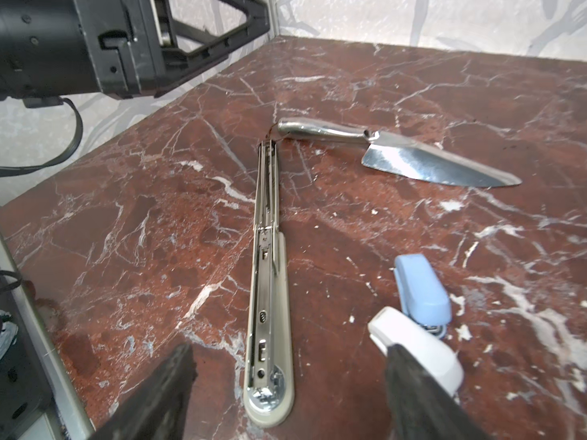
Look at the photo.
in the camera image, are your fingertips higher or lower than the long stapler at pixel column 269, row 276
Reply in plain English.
In the camera image, the fingertips appear lower than the long stapler at pixel column 269, row 276.
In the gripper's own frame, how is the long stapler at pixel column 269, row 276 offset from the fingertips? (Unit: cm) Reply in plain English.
In the end effector's own frame, reaching the long stapler at pixel column 269, row 276 takes a move of 1.1 cm to the left, 7.5 cm down and 12.4 cm forward.
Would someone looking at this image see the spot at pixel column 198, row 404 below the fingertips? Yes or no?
Yes.
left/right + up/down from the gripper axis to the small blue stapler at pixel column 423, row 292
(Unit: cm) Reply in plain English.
Go 10.3 cm to the right and 5.8 cm down.
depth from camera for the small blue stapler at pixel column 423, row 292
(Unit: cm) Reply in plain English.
The depth is 19.9 cm.
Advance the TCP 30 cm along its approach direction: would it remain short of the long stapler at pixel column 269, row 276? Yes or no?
no
